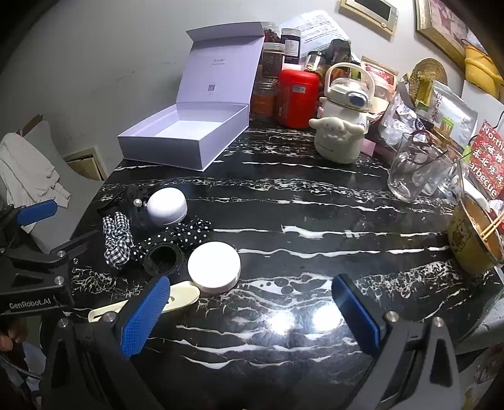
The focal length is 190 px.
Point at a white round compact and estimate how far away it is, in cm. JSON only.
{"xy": [214, 265], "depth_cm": 17.5}
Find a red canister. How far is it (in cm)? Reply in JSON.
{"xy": [298, 87], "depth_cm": 36.7}
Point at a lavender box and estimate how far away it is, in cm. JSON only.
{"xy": [214, 77], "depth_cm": 40.6}
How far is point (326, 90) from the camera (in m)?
0.270
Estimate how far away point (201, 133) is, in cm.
41.8
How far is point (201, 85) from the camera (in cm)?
42.1
